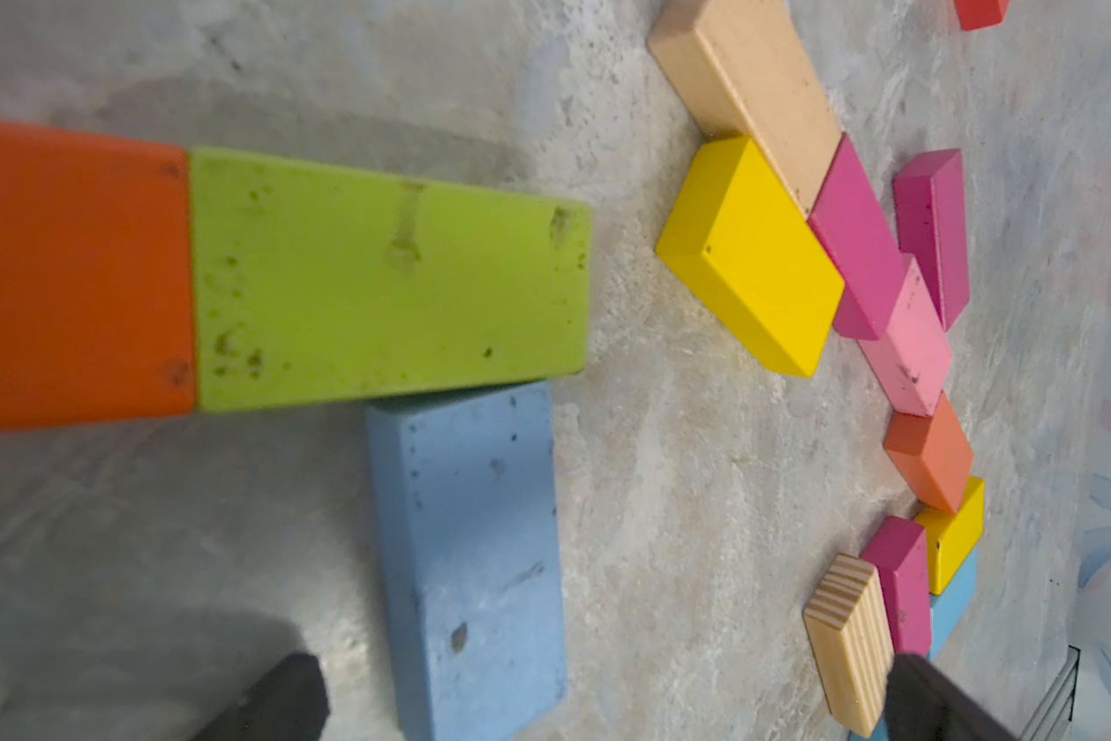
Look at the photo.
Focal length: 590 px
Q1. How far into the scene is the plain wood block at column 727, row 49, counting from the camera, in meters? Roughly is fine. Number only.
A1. 0.12

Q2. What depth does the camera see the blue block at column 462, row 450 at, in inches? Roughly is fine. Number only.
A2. 4

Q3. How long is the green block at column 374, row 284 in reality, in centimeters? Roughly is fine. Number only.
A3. 6

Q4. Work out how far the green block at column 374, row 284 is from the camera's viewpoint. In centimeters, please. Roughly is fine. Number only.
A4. 8

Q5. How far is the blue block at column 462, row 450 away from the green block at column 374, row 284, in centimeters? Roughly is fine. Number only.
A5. 3

